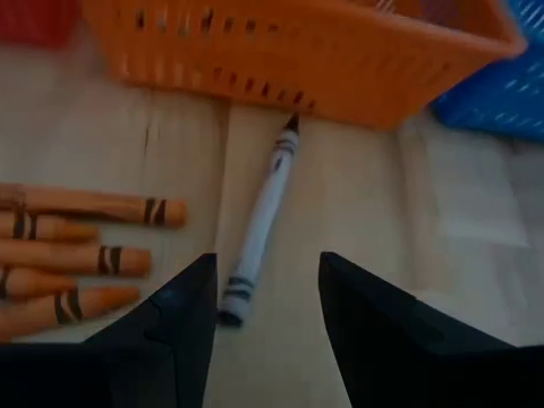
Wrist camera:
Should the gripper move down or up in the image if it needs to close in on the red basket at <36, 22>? Up.
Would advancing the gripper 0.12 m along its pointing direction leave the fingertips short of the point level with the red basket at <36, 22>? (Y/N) N.
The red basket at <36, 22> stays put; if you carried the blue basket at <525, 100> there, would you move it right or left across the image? Left.
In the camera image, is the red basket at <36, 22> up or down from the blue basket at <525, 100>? Up.
